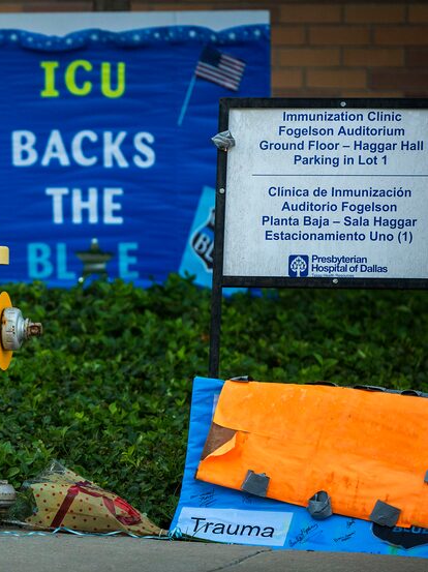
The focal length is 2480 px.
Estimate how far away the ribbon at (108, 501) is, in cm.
987.5
